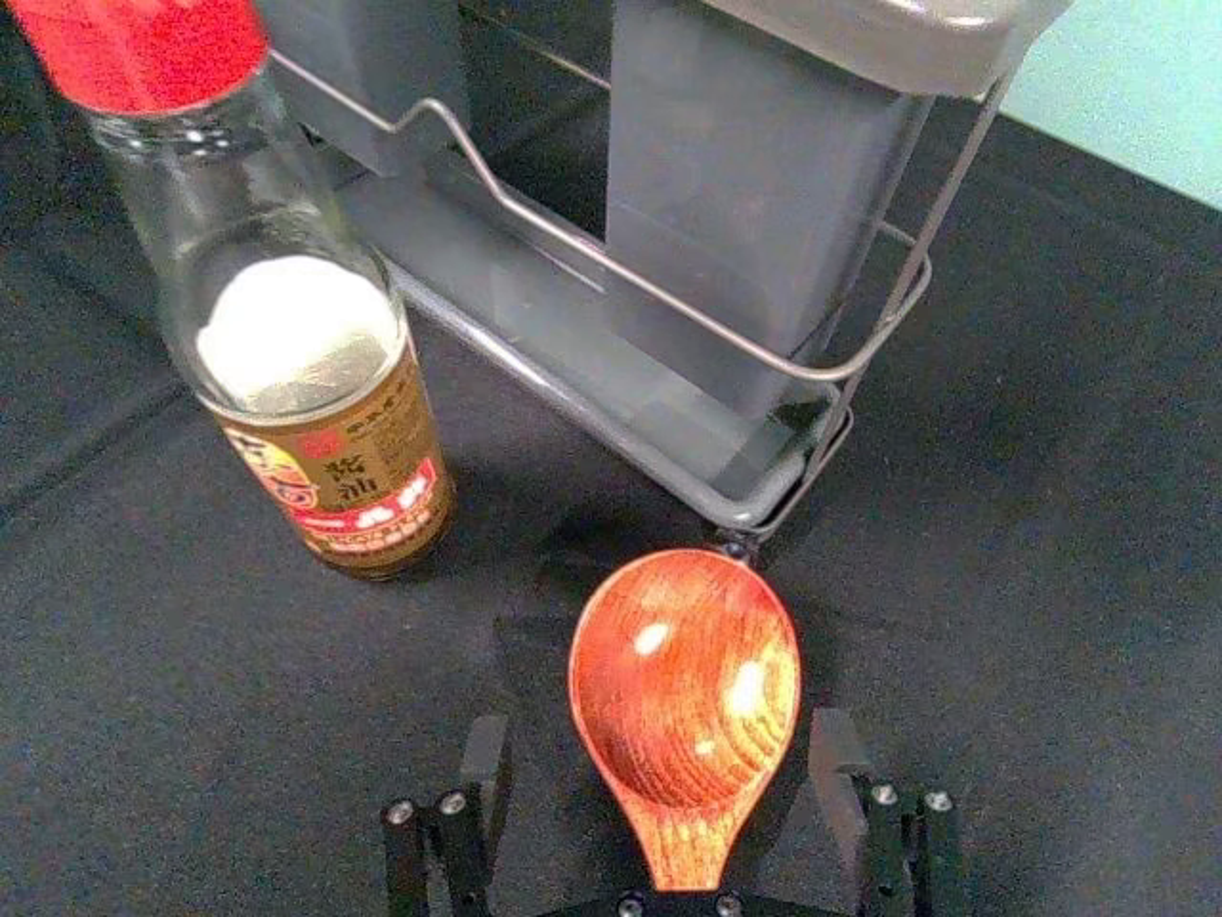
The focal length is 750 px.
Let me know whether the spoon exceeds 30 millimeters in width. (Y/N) Y
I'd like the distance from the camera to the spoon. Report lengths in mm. Estimated at 202 millimeters.
